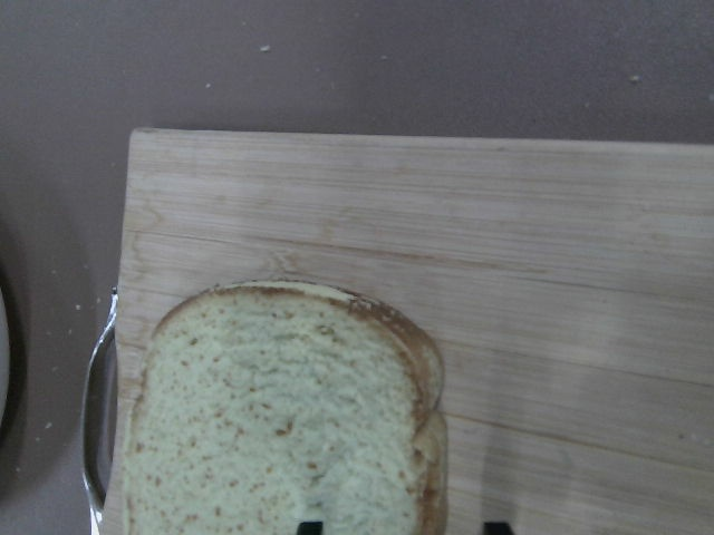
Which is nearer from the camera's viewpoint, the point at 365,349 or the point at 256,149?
the point at 365,349

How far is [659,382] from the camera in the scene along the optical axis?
0.142m

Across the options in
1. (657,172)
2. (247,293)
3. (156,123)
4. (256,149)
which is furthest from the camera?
(156,123)

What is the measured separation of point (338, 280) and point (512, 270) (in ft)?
0.185

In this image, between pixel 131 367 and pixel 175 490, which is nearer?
pixel 175 490

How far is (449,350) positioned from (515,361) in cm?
2.0

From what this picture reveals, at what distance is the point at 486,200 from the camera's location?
15.8 centimetres

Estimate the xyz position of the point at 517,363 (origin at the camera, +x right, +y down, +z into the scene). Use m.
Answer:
(0.048, 0.030, 0.155)

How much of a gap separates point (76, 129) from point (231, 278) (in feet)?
0.386

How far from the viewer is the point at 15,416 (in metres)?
0.252

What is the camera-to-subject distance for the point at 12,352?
0.827ft

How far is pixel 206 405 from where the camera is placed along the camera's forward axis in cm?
16.9

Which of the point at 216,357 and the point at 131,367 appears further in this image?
the point at 131,367

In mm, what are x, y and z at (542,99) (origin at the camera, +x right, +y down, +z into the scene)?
(60, -54, 168)

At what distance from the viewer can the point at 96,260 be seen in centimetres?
23.3

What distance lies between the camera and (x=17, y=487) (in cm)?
25.2

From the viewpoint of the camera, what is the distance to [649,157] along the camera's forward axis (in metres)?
0.143

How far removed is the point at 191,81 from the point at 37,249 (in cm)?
11.3

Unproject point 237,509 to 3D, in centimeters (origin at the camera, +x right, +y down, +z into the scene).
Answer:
(-3.9, 7.8, 16.4)

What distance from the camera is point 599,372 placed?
0.148 meters

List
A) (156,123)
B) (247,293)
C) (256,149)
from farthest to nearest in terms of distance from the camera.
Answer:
(156,123), (256,149), (247,293)

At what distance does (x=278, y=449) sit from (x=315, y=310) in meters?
0.045
